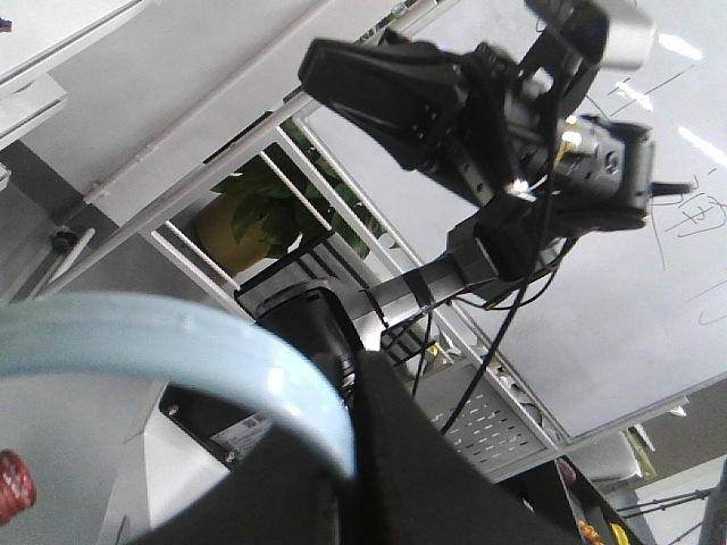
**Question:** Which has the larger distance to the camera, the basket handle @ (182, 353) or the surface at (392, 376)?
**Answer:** the surface at (392, 376)

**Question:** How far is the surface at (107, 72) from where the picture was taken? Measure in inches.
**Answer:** 53.6 in

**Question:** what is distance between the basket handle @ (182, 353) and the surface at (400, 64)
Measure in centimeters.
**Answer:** 25.5 cm

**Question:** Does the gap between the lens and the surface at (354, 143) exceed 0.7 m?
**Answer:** yep

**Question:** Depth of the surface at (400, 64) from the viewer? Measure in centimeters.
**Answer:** 29.5 cm

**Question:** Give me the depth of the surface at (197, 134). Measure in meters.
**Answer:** 1.421 m

